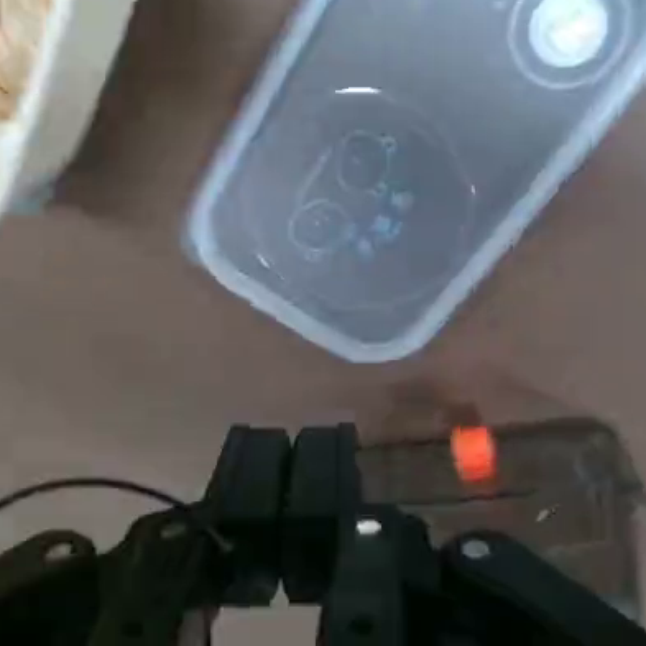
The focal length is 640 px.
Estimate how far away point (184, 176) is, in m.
0.26
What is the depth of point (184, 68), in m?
0.24
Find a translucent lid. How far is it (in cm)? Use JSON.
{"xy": [484, 17], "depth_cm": 22.1}
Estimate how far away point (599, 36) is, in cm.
21.7
